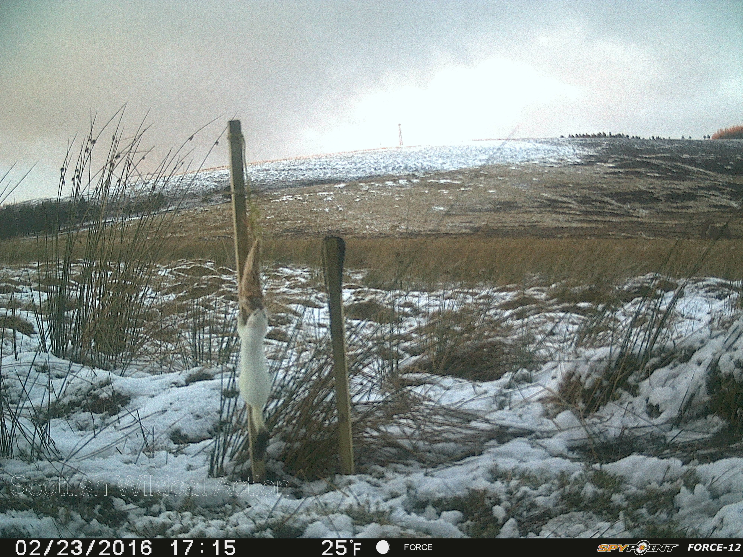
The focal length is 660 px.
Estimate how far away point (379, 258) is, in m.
2.301
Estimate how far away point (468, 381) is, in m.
2.202
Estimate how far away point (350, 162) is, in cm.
235.9
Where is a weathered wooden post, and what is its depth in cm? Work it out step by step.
Pixel: (242, 250)
Edge pixels: (233, 120), (257, 479)
Size in the image = √((257 − 233)² + (479 − 120)²) = 360 px
Actual size ≈ 90.0 cm
Distance = focal length × actual size / size in the image = 660 × 90.0 / 360 = 165.0 cm
